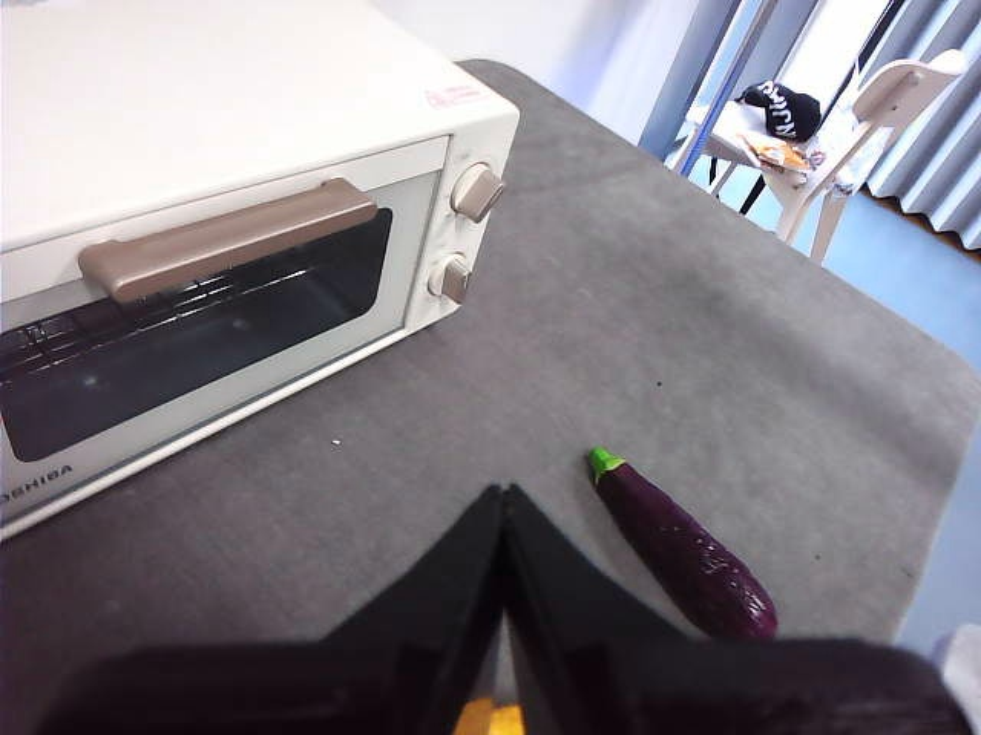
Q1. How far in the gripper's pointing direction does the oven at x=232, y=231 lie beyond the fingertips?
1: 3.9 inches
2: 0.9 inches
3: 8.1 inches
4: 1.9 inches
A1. 3

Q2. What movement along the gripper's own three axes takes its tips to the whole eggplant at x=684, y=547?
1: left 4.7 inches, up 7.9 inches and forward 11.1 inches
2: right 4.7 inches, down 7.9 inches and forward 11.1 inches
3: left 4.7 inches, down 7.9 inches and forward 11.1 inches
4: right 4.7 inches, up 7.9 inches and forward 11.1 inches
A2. 2

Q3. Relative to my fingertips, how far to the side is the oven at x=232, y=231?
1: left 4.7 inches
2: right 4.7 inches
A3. 1

